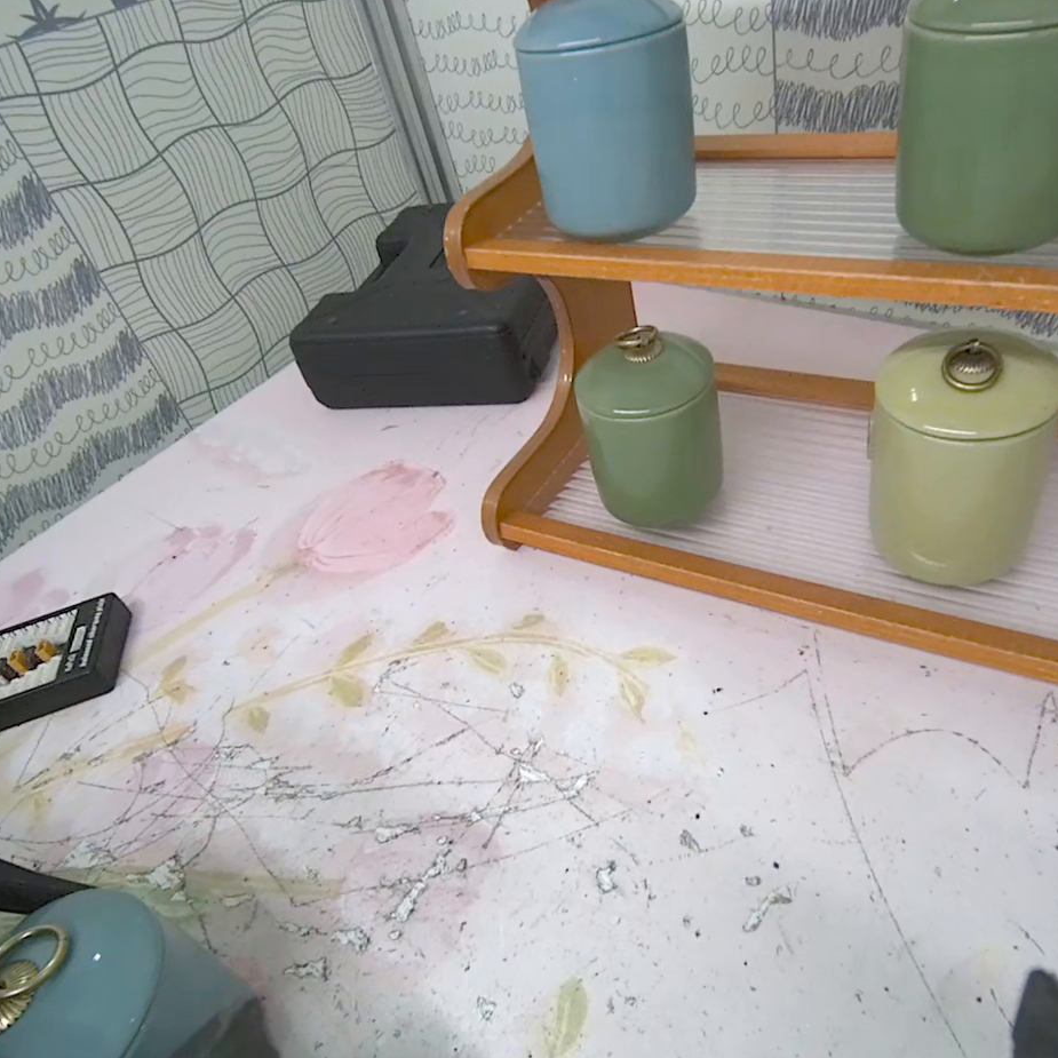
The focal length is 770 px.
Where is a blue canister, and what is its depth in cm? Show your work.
Position in the image: (601, 46)
Endpoints: (525, 111), (689, 91)
Span in the image = sqrt((689 - 525)**2 + (111 - 91)**2) = 165 px
Actual span ~ 7.1 cm
Depth = focal length * actual span / span in the image = 770 * 7.1 / 165 = 33.1 cm
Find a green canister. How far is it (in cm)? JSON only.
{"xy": [1020, 22], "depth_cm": 24.7}
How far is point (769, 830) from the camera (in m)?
0.325
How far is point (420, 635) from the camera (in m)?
0.437
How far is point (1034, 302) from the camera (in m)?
0.273
